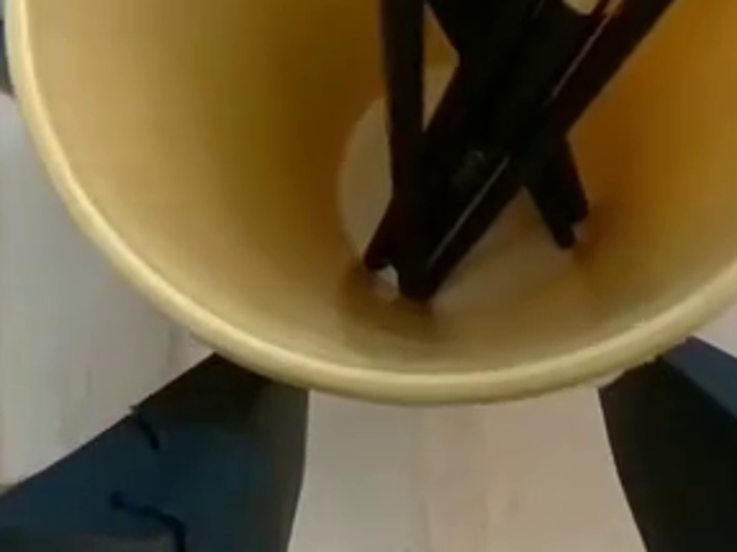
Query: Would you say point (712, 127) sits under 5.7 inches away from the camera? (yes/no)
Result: yes
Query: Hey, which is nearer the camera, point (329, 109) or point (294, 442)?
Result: Point (294, 442) is nearer.
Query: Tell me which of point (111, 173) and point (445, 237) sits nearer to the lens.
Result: Point (111, 173) is the nearer one.
